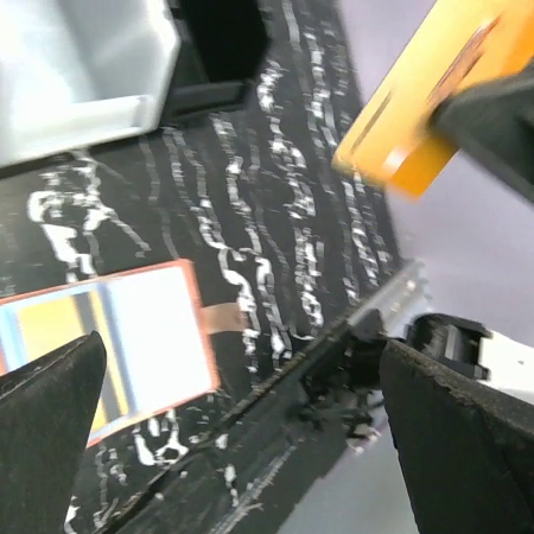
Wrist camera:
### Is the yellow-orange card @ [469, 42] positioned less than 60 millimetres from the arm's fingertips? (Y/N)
N

